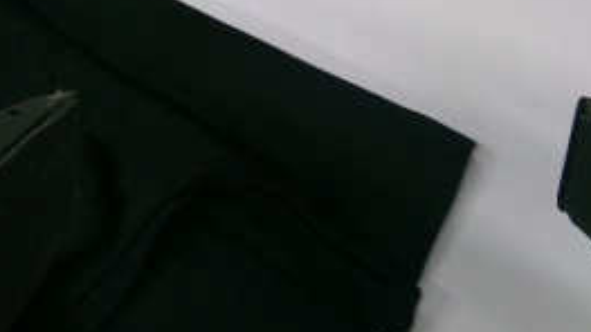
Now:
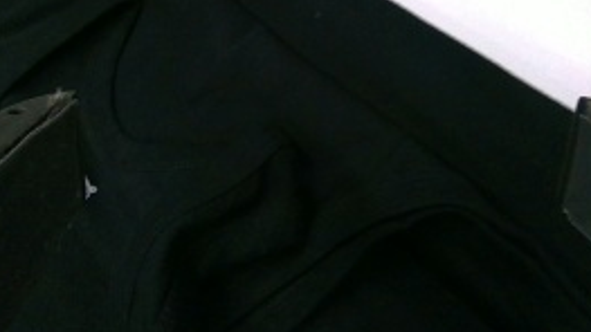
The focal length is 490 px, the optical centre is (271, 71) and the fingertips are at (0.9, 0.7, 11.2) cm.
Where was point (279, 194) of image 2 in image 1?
[88, 193]
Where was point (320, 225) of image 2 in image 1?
[126, 215]
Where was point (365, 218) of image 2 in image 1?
[158, 201]
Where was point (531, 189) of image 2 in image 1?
[304, 153]
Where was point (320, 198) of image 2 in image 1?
[126, 192]
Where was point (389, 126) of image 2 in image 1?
[183, 119]
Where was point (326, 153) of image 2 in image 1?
[131, 151]
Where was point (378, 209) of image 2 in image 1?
[168, 191]
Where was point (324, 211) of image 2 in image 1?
[129, 203]
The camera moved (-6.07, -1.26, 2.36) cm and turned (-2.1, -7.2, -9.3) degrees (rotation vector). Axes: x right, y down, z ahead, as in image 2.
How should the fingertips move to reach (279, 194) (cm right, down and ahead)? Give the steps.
Same point in image 1: (88, 193)
Lens distortion: small
Corrected for the turn = (88, 193) rotated by (2.1, 7.2, 9.3) degrees = (141, 145)
Parallax in x = 141 - 279 = -138 px
Pixels from centre = 141 - 271 = -130 px
Depth = (focal length · move right - pixels from centre · move ahead) / parallax = (490 · (-6.07) - (-130) · 2.36) / (-138) = (-2974.3 - (-306.8)) / (-138) = -2667.5 / (-138) = 19.3 cm
Right of the camera = (x - centre x) · depth / focal length = (279 - 271) · 19.3 / 490 = 0.3 cm
Down from the camera = (y - centre y) · depth / focal length = (194 - 71) · 19.3 / 490 = 4.8 cm
From the fingertips = (right, down, depth) - fingertips = (0.3, 4.8, 19.3) - (0.9, 0.7, 11.2) = (-0.6, 4.1, 8.1) cm
Is that point where the fingertips would close? no
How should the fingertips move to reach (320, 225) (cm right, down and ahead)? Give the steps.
Same point in image 1: (126, 215)
Lens distortion: small
Corrected for the turn = (126, 215) rotated by (2.1, 7.2, 9.3) degrees = (173, 172)
Parallax in x = 173 - 320 = -147 px
Pixels from centre = 173 - 271 = -98 px
Depth = (focal length · move right - pixels from centre · move ahead) / parallax = (490 · (-6.07) - (-98) · 2.36) / (-147) = (-2974.3 - (-231.28)) / (-147) = -2743.02 / (-147) = 18.7 cm
Right of the camera = (x - centre x) · depth / focal length = (320 - 271) · 18.7 / 490 = 1.9 cm
Down from the camera = (y - centre y) · depth / focal length = (225 - 71) · 18.7 / 490 = 5.9 cm
From the fingertips = (right, down, depth) - fingertips = (1.9, 5.9, 18.7) - (0.9, 0.7, 11.2) = (1.0, 5.2, 7.5) cm
Is that point where the fingertips would close? no
